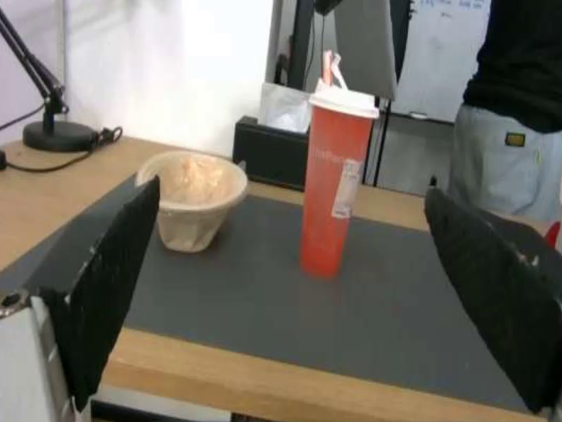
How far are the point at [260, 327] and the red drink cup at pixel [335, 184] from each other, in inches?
distance from the point at [260, 327] to the red drink cup at pixel [335, 184] is roughly 6 in
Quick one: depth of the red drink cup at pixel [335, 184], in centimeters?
The distance from the camera to the red drink cup at pixel [335, 184] is 43 cm.
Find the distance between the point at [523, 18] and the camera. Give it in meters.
The point at [523, 18] is at a depth of 1.06 m.
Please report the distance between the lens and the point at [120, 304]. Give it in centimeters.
From where the picture was taken, the point at [120, 304] is about 10 cm away.
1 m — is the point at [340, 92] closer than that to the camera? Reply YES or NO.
YES.
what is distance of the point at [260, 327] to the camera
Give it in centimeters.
The depth of the point at [260, 327] is 36 cm.
